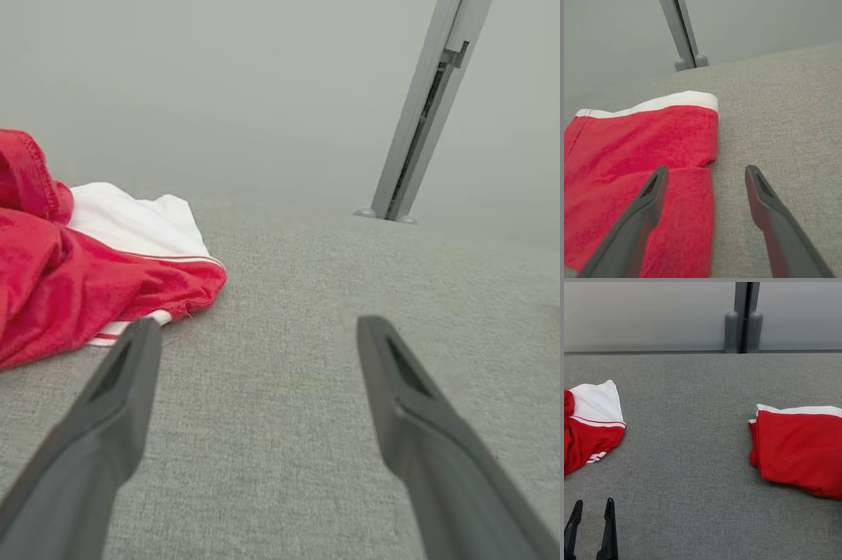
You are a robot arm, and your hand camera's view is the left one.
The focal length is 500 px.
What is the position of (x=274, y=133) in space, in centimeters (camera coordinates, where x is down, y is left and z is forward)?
(-21.5, 0.9, 72.7)

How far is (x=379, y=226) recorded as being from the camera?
435 mm

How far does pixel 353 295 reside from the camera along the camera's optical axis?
0.319m

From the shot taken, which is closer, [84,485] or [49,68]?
[84,485]

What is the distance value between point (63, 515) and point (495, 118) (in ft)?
2.605

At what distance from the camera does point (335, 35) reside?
2.140 ft

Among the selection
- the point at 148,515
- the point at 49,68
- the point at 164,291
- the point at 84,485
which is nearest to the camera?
the point at 84,485

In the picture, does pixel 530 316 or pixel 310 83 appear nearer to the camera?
pixel 530 316

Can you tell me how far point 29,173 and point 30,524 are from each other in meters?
0.209

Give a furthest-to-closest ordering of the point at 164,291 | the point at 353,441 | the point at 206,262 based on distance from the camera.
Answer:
1. the point at 206,262
2. the point at 164,291
3. the point at 353,441

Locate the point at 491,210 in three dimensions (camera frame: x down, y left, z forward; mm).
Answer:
(-112, -342, 815)

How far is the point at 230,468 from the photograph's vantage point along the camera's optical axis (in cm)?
20.0

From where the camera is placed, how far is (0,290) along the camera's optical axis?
8.20 inches

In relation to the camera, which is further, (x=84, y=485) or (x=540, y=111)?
(x=540, y=111)

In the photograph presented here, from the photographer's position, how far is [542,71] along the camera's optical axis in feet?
2.266

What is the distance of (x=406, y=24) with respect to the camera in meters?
0.649

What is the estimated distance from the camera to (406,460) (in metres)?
0.079

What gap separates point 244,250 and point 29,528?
0.947 feet

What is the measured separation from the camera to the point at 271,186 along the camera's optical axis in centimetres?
77.5

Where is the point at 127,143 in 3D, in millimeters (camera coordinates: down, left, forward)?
(-202, 227, 728)

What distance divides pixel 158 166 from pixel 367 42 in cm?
34.9

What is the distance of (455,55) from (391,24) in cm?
10.4

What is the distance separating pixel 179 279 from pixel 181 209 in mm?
130
